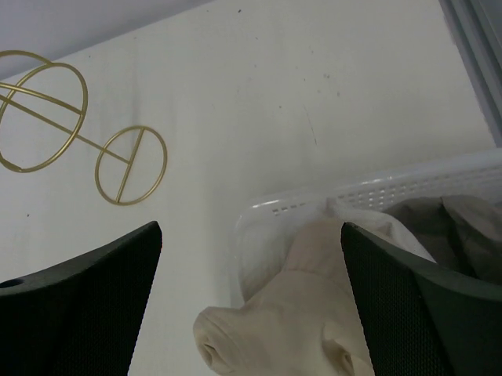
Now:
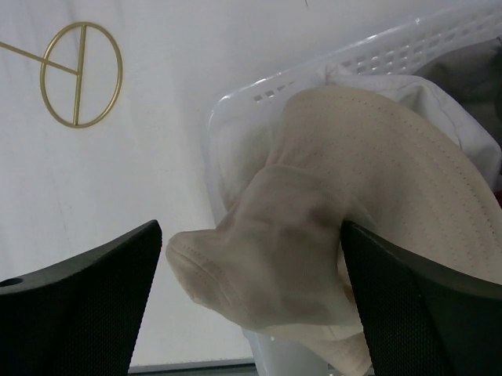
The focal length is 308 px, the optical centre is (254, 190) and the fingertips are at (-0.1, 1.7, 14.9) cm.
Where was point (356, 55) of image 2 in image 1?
[348, 192]
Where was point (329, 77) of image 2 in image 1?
[329, 204]
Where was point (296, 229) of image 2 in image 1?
[308, 319]
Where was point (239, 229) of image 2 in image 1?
[261, 312]
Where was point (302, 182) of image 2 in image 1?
[314, 285]
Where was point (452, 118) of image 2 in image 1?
[410, 248]
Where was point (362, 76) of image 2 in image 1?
[352, 208]
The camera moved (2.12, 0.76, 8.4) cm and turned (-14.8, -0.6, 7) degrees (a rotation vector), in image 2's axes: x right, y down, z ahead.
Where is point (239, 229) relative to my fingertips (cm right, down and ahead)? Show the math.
In image 1: (261, 312)
Lens distortion: small
Without the rotation = (261, 312) rotated by (14.8, 0.6, -7) degrees = (273, 225)
Disparity in x = 273 - 239 = 34 px
Pixels from centre = 273 - 254 = 19 px
Depth = (focal length * move right - pixels from centre * move ahead) / disparity = (308 * 2.12 - 19 * 8.4) / 34 = (652.96 - 159.6) / 34 = 493.36 / 34 = 14.5 cm
Right of the camera = (x - centre x) * depth / focal length = (239 - 254) * 14.5 / 308 = -0.7 cm
Down from the camera = (y - centre y) * depth / focal length = (229 - 190) * 14.5 / 308 = 1.8 cm
From the fingertips = (right, down, depth) - fingertips = (-0.7, 1.8, 14.5) - (-0.1, 1.7, 14.9) = (-0.6, 0.1, -0.4) cm
Would the fingertips close on that exact spot? yes
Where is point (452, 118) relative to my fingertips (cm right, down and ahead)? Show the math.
In image 1: (410, 248)
Lens distortion: small
Without the rotation = (410, 248) rotated by (14.8, 0.6, -7) degrees = (414, 148)
Disparity in x = 414 - 452 = -38 px
Pixels from centre = 414 - 254 = 160 px
Depth = (focal length * move right - pixels from centre * move ahead) / disparity = (308 * 2.12 - 160 * 8.4) / (-38) = (652.96 - 1344) / (-38) = -691.04 / (-38) = 18.2 cm
Right of the camera ≈ 11.9 cm
Down from the camera ≈ -4.3 cm
From the fingertips = (right, down, depth) - fingertips = (11.9, -4.3, 18.2) - (-0.1, 1.7, 14.9) = (12.0, -6.0, 3.3) cm
Would the fingertips close on that exact spot? no
